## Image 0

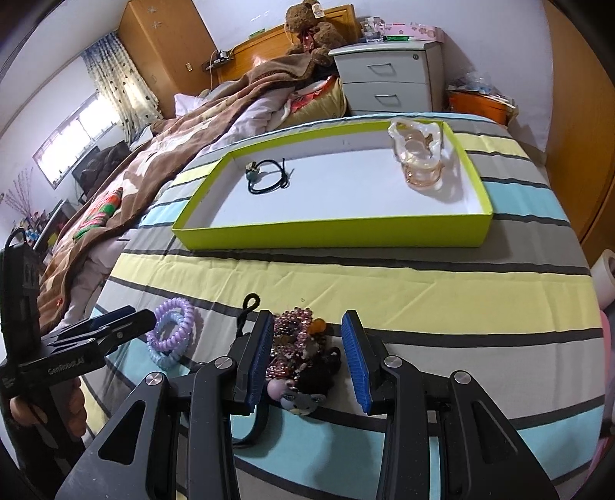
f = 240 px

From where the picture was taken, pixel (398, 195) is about 0.190 metres away.
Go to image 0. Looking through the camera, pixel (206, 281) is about 0.200 metres away.
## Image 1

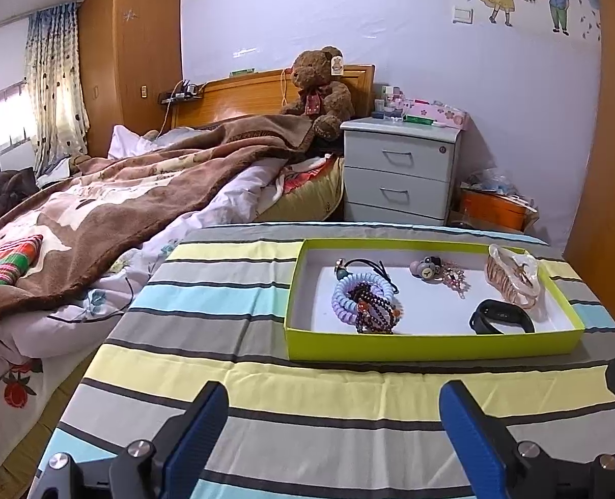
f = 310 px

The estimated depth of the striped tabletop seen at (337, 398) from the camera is 0.206 metres.
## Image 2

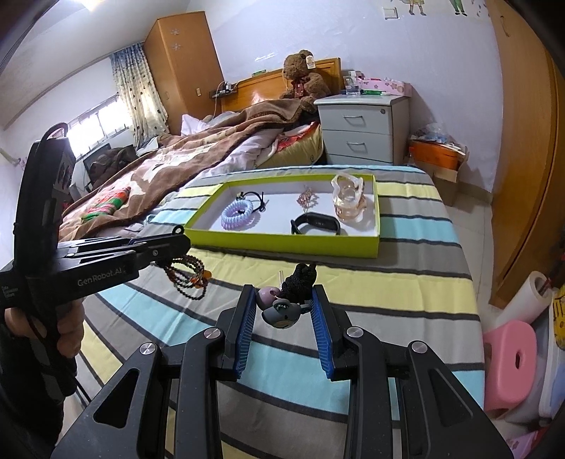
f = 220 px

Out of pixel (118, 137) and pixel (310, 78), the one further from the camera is pixel (118, 137).
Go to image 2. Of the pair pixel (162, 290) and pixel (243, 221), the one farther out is pixel (243, 221).
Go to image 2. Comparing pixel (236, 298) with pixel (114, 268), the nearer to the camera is pixel (114, 268).
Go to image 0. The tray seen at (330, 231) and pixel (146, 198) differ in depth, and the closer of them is the tray seen at (330, 231).
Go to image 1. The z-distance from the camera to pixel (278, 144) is 1.065 metres.
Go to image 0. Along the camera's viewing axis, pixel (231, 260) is 0.206 metres out.
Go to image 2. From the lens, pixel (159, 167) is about 0.979 metres away.
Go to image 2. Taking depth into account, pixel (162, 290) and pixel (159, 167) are 0.968 metres apart.
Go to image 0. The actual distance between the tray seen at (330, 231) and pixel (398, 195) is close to 0.079 metres.
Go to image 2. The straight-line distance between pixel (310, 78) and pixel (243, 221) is 1.154 metres.
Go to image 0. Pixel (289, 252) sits 0.190 metres from the camera.
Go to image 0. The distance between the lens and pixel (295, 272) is 0.176 metres.
